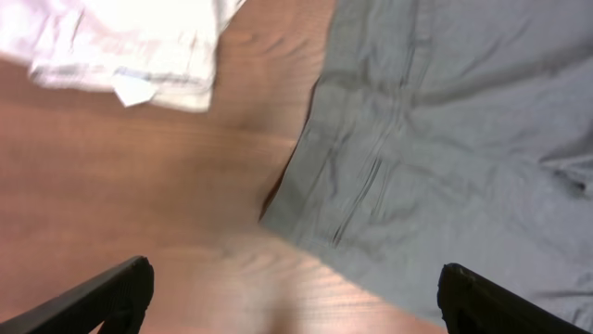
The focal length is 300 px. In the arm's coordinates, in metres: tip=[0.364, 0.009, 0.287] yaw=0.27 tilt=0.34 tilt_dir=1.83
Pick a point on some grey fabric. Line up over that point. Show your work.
Grey fabric: pixel (439, 175)
Spot straight below the gripper: (295, 167)
Error right in the picture: about 0.188 m
Error up in the picture: about -0.008 m
Picture right, in the arm's axes = (cos(yaw), sin(yaw)) = (cos(0.27), sin(0.27)) = (0.964, 0.267)
Picture up, in the arm's axes = (-sin(yaw), cos(yaw)) = (-0.267, 0.964)
Move = error right * picture right + error up * picture up = 0.188 * (0.964, 0.267) + (-0.008) * (-0.267, 0.964) = (0.183, 0.042) m
Target = tip + move = (0.364, 0.009) + (0.183, 0.042) = (0.547, 0.051) m
Length of the move = sqrt(0.183^2 + 0.042^2) = 0.188 m
Already lined up (within 0.02 m)? 0.188 >= 0.02, so no
